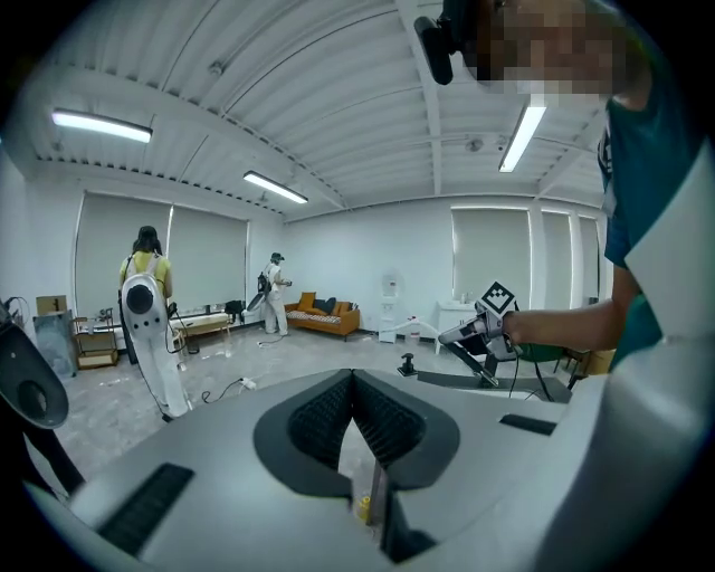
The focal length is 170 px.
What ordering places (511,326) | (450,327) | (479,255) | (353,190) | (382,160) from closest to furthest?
1. (511,326)
2. (382,160)
3. (450,327)
4. (479,255)
5. (353,190)

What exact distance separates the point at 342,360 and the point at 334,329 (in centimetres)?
83.8

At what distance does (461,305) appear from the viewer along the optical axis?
2494 mm

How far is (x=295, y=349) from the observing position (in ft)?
8.750

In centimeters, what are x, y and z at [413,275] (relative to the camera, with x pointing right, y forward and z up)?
(111.6, 316.3, 20.3)

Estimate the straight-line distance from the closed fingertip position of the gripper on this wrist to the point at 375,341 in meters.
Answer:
3.196

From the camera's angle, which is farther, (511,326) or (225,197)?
(225,197)

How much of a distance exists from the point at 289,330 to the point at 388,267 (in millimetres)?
2572

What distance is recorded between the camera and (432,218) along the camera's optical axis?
116.83 inches

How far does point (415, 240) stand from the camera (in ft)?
10.260

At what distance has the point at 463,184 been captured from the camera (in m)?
2.481

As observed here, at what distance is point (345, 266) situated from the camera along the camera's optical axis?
3736mm

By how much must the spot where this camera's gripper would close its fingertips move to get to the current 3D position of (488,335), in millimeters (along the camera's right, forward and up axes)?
(270, 183, -52)

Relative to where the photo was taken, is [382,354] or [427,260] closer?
[382,354]

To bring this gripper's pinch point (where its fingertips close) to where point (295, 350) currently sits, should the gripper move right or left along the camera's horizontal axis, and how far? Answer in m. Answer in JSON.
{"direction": "left", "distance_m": 1.020}

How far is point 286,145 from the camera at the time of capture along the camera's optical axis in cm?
172.5

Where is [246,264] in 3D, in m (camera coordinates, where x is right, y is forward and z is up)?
(-2.632, 3.611, 0.519)

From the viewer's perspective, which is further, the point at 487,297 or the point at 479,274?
the point at 479,274

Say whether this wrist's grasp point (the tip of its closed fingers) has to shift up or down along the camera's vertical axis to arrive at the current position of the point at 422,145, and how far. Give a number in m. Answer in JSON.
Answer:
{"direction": "up", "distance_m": 1.869}

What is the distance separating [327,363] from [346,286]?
6.122ft

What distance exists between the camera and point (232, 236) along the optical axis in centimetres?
328.4

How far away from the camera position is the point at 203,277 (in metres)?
2.773

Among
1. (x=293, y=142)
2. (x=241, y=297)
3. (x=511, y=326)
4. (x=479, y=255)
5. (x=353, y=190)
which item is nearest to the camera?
(x=511, y=326)

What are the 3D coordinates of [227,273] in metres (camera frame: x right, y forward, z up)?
(-2.896, 3.249, 0.286)

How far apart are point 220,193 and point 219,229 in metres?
0.769

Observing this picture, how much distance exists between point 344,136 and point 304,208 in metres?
2.595

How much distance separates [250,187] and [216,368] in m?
3.155
